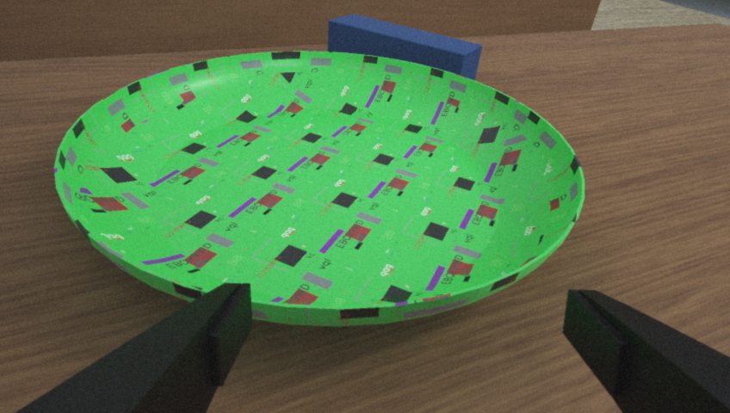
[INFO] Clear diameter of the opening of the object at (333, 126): 0.26 metres
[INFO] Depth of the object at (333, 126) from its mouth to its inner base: 0.03 metres
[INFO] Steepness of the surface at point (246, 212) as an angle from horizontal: 0°
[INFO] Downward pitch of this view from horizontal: 35°
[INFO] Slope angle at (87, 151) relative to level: 58°
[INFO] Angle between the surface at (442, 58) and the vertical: 0°
